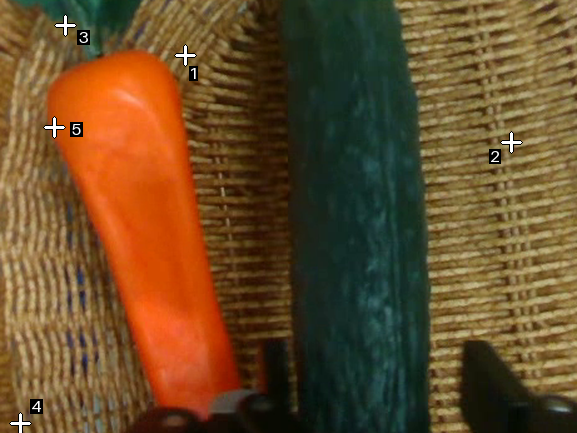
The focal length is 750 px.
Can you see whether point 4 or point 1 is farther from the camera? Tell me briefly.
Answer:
Probably point 1.
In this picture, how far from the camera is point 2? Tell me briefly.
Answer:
Roughly 10.2 inches from the viewpoint.
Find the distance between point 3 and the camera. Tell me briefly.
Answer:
The depth is 9.4 inches.
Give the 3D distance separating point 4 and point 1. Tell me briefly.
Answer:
~5.3 inches
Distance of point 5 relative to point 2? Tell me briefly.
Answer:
Around 5.8 inches, point to point.
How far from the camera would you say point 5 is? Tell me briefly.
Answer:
8.6 inches.
